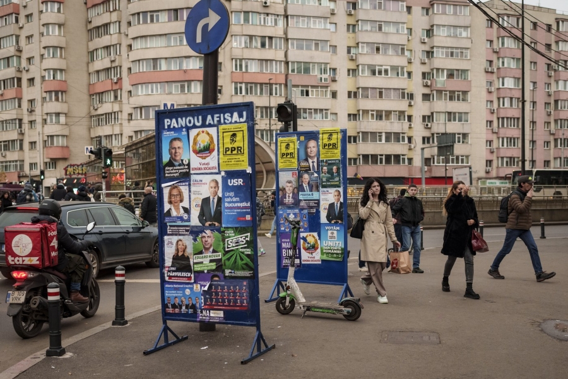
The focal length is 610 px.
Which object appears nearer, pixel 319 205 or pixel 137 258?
pixel 319 205

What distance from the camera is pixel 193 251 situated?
633 cm

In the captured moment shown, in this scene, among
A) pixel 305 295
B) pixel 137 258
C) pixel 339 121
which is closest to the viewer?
pixel 305 295

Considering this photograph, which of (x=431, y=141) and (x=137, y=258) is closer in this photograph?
(x=137, y=258)

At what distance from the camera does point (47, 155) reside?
6631 centimetres

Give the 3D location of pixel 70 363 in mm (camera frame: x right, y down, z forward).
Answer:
(-2111, 1718, 6070)

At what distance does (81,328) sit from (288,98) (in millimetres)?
6914

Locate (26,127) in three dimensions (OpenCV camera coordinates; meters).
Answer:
(-29.03, -6.93, 69.19)

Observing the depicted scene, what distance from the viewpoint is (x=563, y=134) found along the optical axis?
73875 millimetres

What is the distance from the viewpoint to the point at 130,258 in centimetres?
1295

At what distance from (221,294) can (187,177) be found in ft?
4.10

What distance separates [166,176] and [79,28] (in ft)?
218

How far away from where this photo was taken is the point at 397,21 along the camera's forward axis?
64.8 m

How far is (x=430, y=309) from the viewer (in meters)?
8.56

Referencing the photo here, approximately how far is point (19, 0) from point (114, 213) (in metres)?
66.0

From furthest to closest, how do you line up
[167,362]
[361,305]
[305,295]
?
[305,295] > [361,305] > [167,362]

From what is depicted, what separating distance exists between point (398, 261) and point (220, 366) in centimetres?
393

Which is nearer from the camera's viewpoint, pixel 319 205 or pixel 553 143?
pixel 319 205

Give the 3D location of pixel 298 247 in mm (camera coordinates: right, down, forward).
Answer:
(213, 868, 9234)

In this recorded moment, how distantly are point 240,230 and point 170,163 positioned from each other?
1051mm

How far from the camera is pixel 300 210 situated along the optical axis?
30.2ft

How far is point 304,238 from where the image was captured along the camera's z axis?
9.20 meters

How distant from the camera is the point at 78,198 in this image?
19.7m
